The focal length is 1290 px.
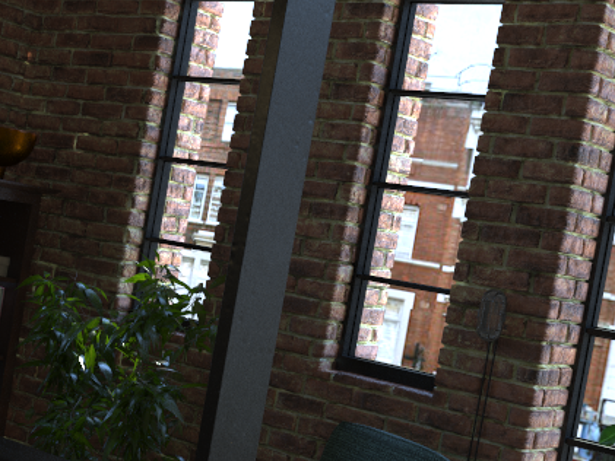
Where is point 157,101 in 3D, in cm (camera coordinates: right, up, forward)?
(-57, 49, 484)

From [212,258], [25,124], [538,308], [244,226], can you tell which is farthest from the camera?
[25,124]

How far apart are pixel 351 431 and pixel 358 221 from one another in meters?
0.73

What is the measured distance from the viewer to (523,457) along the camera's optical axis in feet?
12.8

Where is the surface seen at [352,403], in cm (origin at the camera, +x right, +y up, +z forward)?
(14, -56, 420)

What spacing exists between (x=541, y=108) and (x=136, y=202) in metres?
1.58

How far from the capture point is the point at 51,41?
5101 millimetres

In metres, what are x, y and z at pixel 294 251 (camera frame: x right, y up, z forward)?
(-0.05, -0.07, 4.37)

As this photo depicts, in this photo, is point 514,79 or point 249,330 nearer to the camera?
point 249,330

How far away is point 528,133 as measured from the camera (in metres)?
3.99

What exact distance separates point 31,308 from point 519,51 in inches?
84.6

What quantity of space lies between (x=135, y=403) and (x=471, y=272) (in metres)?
1.10

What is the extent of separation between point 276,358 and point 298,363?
0.09m

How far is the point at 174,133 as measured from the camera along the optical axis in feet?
16.0

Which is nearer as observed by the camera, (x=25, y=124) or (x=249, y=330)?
(x=249, y=330)

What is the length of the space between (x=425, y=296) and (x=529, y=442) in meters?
0.60

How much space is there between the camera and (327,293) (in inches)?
169

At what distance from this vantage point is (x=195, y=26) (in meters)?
4.89

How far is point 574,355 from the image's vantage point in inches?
161

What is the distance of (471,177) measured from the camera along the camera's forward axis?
4.22 m

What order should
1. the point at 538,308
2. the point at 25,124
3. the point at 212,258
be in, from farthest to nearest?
the point at 25,124 → the point at 212,258 → the point at 538,308

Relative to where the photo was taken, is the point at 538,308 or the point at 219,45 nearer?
the point at 538,308

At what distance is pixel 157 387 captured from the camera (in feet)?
13.3
